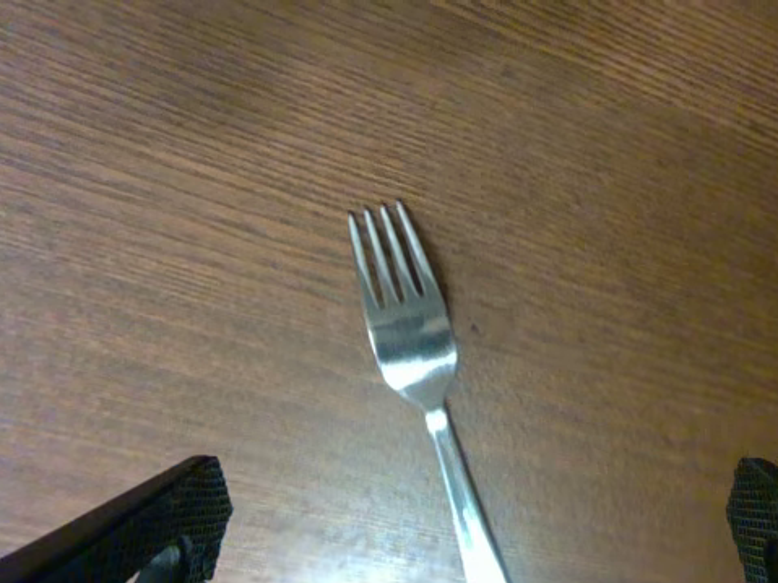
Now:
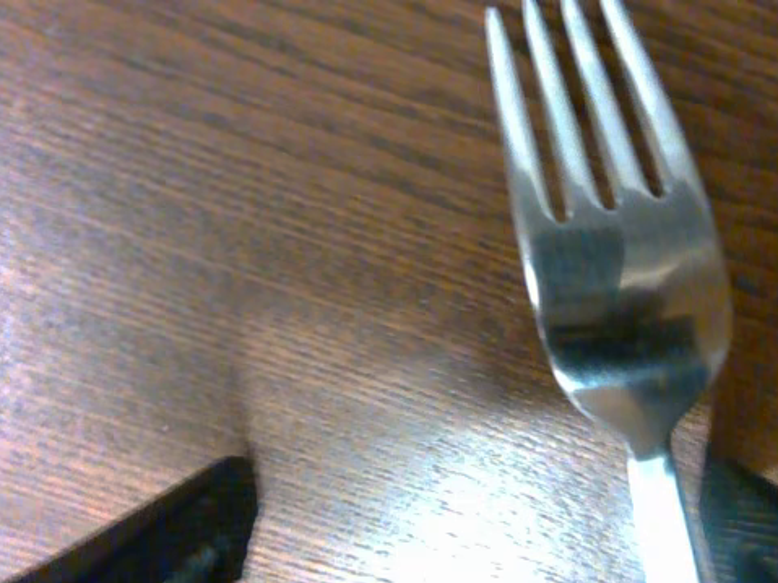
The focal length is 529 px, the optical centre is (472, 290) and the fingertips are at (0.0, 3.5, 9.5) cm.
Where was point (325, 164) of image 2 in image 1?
[272, 283]
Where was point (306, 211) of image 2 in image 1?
[261, 305]
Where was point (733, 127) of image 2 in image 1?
[461, 261]
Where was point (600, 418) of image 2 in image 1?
[403, 393]
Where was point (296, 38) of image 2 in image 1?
[256, 226]
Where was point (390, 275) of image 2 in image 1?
[304, 335]
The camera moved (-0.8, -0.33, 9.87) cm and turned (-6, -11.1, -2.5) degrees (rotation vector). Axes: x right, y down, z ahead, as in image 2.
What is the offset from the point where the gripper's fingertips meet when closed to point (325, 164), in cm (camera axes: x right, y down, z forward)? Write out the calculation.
In image 1: (272, 283)
Lens distortion: small
With the camera's turn undone = (272, 283) rotated by (6, 11.1, 2.5) degrees = (383, 223)
Shift in y = 223 − 164 = 59 px
Pixels from centre = 223 − 290 = -67 px
Depth = (focal length × move down − pixels from centre × move ahead) / shift = (529 × (-0.33) − (-67) × 9.87) / 59 = (-174.57 − (-661.29)) / 59 = 486.72 / 59 = 8.2 cm
Right of the camera = (x − centre x) × depth / focal length = (325 − 472) × 8.2 / 529 = -2.3 cm
Down from the camera = (y − centre y) × depth / focal length = (164 − 290) × 8.2 / 529 = -2.0 cm
Offset = (right, down, depth) − fingertips = (-2.3, -2.0, 8.2) − (0.0, 3.5, 9.5) = (-2.3, -5.5, -1.3) cm
Between the fingers? no
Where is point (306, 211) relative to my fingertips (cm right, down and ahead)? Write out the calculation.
In image 1: (261, 305)
Lens distortion: small
With the camera's turn undone = (261, 305) rotated by (6, 11.1, 2.5) degrees = (373, 243)
Shift in x = 373 − 306 = 67 px
Pixels from centre = 373 − 472 = -99 px
Depth = (focal length × move right − pixels from centre × move ahead) / shift = (529 × (-0.8) − (-99) × 9.87) / 67 = (-423.2 − (-977.13)) / 67 = 553.93 / 67 = 8.3 cm
Right of the camera = (x − centre x) × depth / focal length = (306 − 472) × 8.3 / 529 = -2.6 cm
Down from the camera = (y − centre y) × depth / focal length = (211 − 290) × 8.3 / 529 = -1.2 cm
Offset = (right, down, depth) − fingertips = (-2.6, -1.2, 8.3) − (0.0, 3.5, 9.5) = (-2.6, -4.7, -1.2) cm
Between the fingers? no
